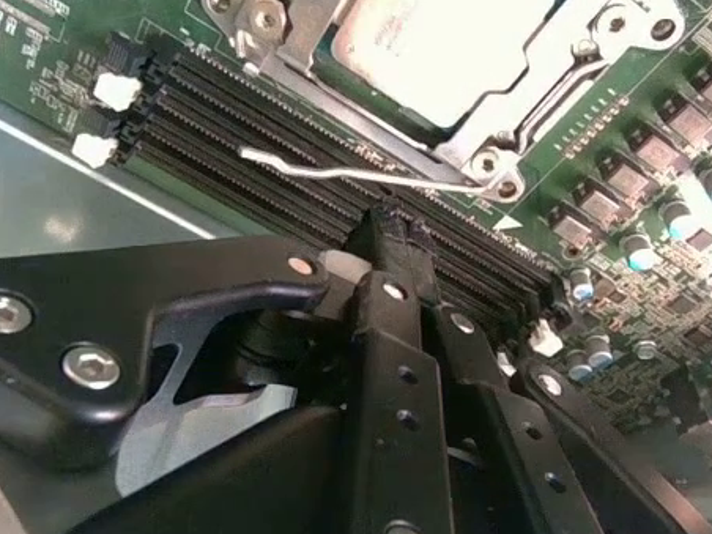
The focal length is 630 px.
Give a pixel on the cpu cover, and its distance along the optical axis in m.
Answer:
(624, 33), 0.148 m

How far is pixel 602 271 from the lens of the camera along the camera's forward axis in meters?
0.20

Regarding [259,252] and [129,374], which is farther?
[259,252]

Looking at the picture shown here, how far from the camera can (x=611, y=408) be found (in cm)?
24.0

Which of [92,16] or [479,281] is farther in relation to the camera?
[479,281]

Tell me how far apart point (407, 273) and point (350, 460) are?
6.6cm

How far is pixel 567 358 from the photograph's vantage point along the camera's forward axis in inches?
8.78

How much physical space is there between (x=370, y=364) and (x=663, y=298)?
0.15 metres

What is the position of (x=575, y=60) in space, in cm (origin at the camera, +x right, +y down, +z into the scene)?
(5.4, -5.1, 15.5)

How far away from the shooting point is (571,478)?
86 millimetres

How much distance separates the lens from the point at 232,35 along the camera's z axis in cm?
16.1

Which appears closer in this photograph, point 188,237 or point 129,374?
point 129,374

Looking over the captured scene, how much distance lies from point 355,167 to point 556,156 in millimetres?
57

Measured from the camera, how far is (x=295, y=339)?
10.9 centimetres

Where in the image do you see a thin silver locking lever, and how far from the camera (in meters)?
(325, 174), 0.184 meters

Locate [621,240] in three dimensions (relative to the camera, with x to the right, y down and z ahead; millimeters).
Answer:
(81, -8, 191)

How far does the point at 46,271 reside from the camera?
7.9cm

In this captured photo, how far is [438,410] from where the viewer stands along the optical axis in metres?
0.09

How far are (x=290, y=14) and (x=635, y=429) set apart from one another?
0.20 metres
